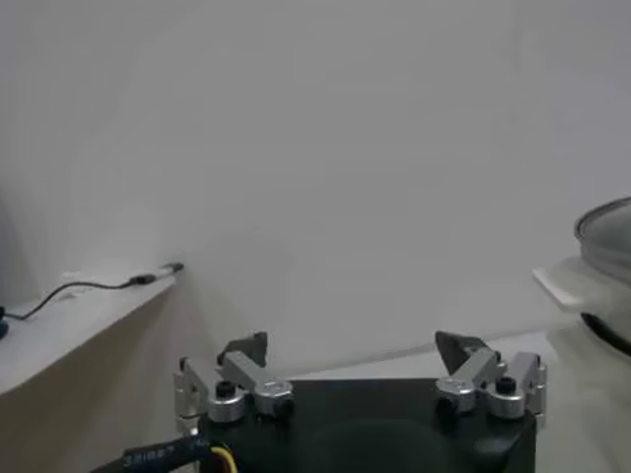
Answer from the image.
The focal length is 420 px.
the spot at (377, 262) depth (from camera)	64.7 cm.
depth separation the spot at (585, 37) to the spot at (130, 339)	18.2 cm.
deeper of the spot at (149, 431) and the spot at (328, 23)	The spot at (149, 431).
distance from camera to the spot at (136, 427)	76.2 cm.
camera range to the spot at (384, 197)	62.6 cm.
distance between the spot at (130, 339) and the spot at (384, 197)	49.2 cm.
